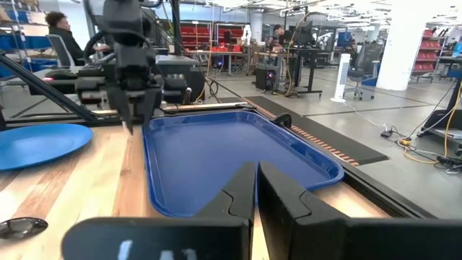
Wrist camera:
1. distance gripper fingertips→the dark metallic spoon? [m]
~0.371 metres
